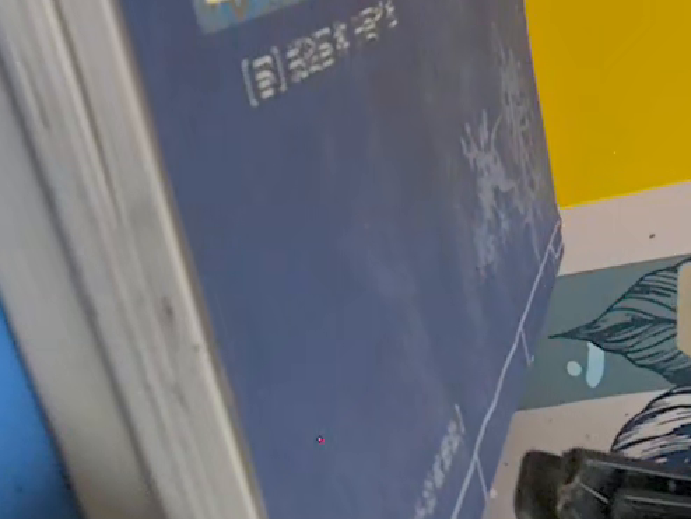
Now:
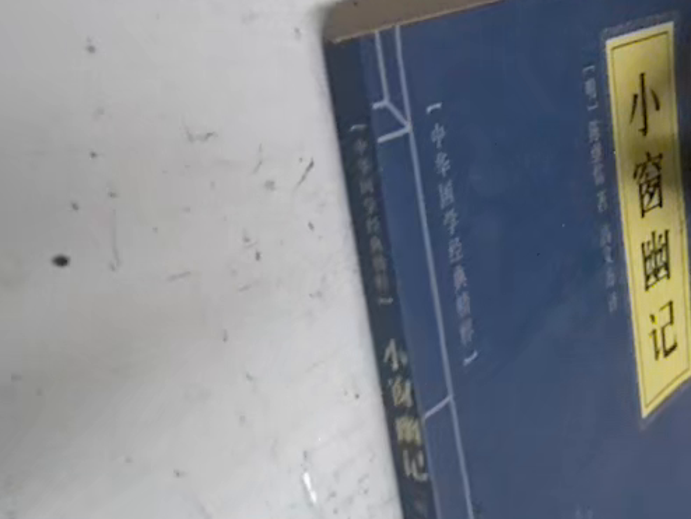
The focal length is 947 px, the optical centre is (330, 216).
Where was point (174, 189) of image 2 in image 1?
out of view
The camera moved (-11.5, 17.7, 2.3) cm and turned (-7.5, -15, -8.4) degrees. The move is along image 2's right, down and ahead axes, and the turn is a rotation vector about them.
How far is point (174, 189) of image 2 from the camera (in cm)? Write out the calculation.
Match in image 1: out of view, so can't triangulate
Depth by eye ≈ 13.9 cm
